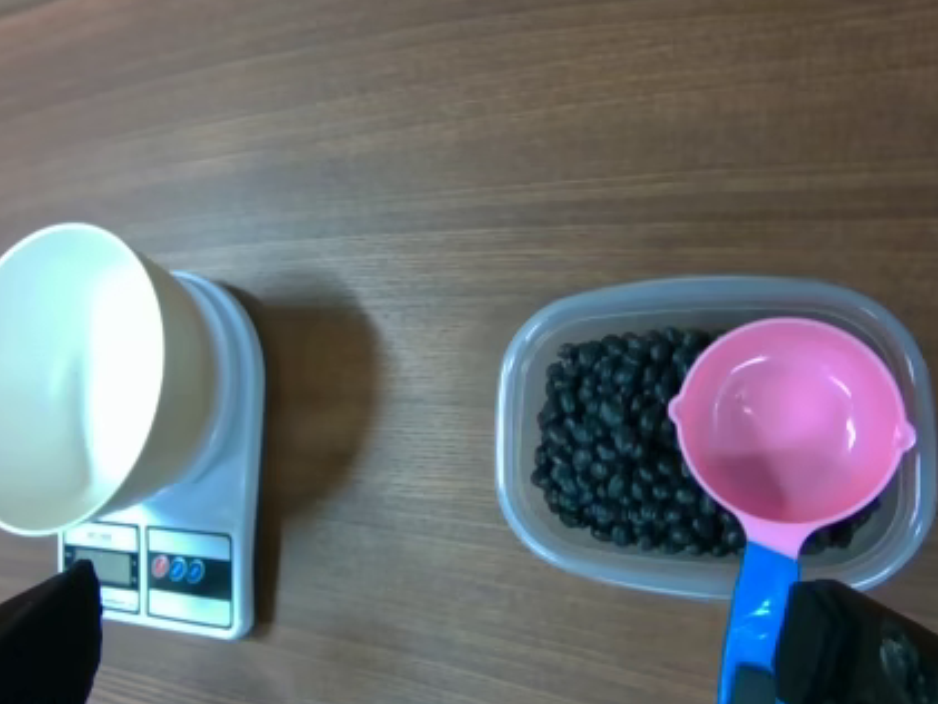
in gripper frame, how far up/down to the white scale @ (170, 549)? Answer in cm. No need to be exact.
22cm down
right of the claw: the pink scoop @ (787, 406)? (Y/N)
Y
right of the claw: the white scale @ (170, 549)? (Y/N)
N
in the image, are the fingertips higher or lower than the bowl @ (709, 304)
lower
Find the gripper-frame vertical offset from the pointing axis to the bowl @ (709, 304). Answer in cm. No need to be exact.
3cm down
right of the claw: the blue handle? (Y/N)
Y
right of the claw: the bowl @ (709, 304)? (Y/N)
Y
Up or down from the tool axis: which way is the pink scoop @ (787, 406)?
down
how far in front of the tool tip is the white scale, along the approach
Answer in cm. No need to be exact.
27cm
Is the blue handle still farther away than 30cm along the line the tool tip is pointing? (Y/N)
N
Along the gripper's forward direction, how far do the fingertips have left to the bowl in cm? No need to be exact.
20cm
